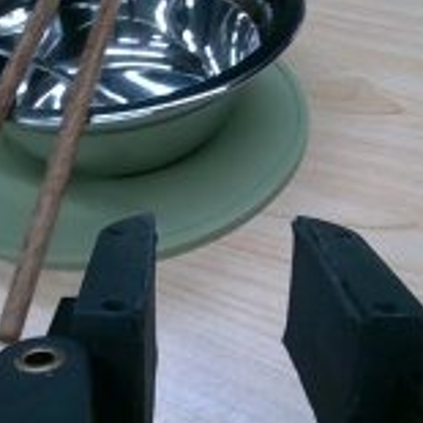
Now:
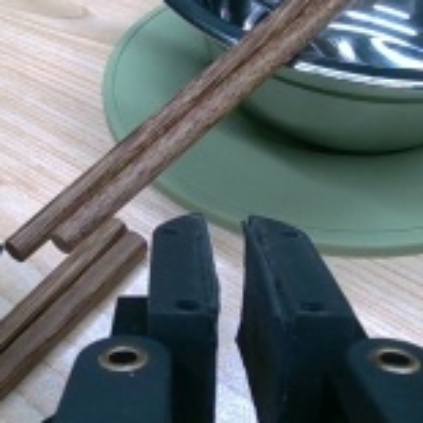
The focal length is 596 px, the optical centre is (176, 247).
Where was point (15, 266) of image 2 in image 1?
out of view
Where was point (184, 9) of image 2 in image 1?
out of view
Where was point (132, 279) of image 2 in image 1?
out of view
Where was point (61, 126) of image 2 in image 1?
out of view
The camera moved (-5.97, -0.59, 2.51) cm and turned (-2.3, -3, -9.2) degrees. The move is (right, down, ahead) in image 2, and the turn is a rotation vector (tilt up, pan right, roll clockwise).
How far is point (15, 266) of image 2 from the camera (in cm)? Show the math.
Match in image 1: out of view, so can't triangulate
Depth by eye ≈ 16.8 cm
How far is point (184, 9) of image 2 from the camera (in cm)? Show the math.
Match in image 1: out of view, so can't triangulate
Depth by eye ≈ 15.7 cm
